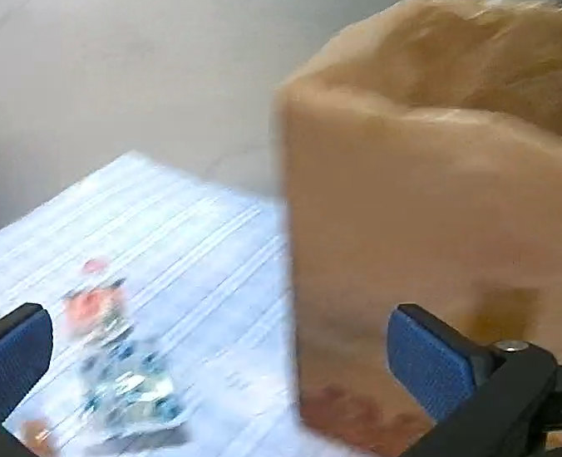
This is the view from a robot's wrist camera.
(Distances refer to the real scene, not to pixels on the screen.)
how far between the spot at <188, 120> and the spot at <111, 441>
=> Around 94.0 cm
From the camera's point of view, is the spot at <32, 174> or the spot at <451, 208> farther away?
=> The spot at <32, 174>
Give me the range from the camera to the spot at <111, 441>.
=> Around 37.3 cm
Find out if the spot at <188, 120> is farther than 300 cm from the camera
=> Nope
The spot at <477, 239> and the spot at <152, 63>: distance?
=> Around 103.1 cm
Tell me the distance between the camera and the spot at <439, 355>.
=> Around 10.8 cm
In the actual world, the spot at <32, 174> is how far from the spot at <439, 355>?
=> Around 120.1 cm
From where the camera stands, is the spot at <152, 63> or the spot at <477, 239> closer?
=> The spot at <477, 239>
